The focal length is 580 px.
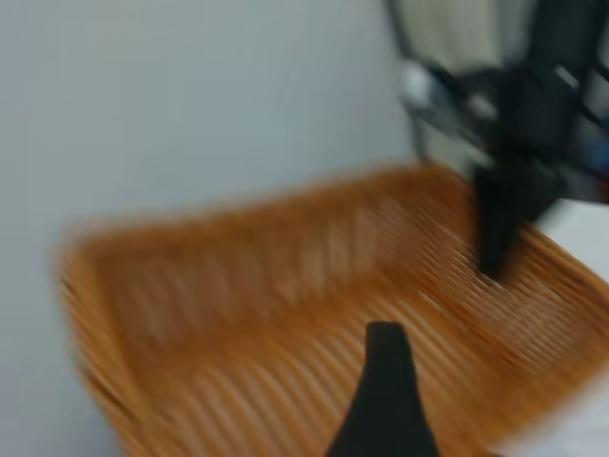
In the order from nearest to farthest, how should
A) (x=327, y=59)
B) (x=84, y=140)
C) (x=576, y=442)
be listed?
1. (x=576, y=442)
2. (x=84, y=140)
3. (x=327, y=59)

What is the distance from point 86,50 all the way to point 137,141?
0.354ft

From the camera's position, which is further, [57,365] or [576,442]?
[57,365]

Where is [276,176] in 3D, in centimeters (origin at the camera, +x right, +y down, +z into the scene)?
(-4.8, -8.3, 81.7)

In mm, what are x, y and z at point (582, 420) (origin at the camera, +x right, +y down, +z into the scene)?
(204, 139, 442)

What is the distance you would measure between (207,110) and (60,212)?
21.1 cm

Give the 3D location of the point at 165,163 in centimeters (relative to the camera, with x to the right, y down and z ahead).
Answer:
(-16.8, -8.3, 67.3)

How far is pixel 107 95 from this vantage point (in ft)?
1.958

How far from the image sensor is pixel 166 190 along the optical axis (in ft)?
2.250

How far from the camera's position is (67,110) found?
569 mm

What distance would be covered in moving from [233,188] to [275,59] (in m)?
0.177

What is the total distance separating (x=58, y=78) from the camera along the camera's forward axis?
0.553 metres

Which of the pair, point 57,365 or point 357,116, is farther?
point 357,116

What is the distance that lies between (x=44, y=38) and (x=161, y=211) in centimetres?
22.7

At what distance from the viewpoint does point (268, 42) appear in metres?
0.746

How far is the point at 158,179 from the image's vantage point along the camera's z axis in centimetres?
67.2

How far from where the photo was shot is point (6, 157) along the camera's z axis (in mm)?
536

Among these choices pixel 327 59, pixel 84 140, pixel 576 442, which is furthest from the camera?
pixel 327 59

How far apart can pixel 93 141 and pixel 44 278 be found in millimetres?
148

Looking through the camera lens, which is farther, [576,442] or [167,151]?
[167,151]

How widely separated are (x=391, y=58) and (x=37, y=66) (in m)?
0.576

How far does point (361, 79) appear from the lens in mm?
900

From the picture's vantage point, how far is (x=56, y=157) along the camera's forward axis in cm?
57.3
